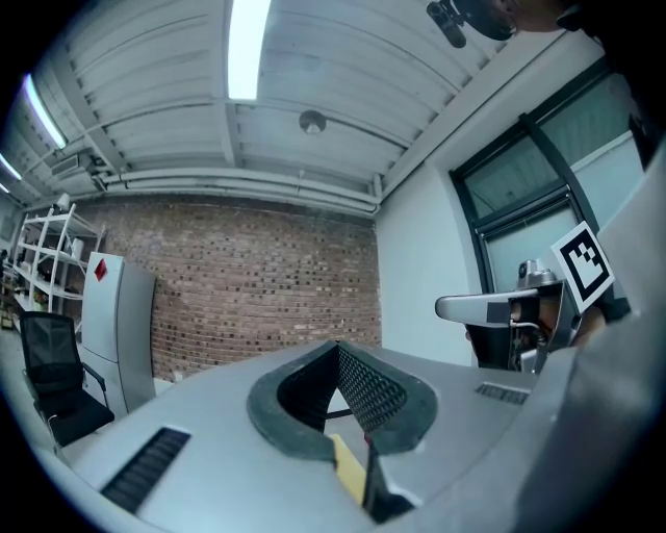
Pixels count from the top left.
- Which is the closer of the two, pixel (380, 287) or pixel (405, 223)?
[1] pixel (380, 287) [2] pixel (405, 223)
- [2]
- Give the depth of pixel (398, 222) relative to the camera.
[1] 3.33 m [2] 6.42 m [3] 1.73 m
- [3]
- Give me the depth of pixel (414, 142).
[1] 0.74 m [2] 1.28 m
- [2]
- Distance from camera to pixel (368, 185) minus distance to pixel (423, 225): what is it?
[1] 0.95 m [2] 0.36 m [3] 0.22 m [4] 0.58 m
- [4]
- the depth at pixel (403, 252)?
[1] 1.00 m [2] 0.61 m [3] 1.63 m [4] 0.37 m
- [3]
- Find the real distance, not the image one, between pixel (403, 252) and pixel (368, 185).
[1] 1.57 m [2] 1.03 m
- [2]
